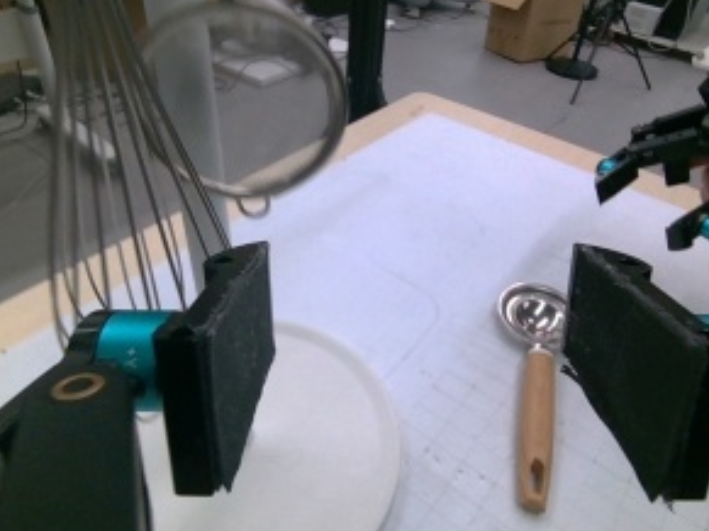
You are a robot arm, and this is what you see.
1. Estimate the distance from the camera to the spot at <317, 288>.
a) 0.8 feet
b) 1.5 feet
b
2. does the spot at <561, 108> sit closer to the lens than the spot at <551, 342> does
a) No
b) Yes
a
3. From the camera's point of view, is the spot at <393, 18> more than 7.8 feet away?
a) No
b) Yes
b
